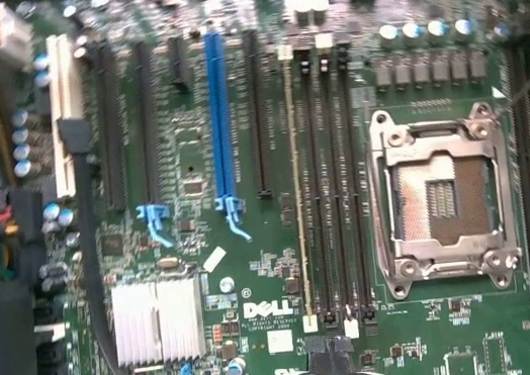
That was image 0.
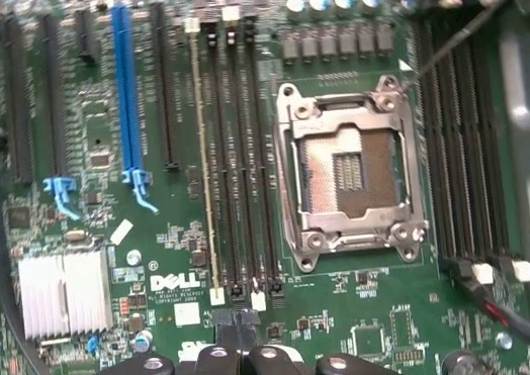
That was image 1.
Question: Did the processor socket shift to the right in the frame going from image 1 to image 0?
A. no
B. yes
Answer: B

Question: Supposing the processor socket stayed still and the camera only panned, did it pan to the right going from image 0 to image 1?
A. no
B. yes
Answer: B

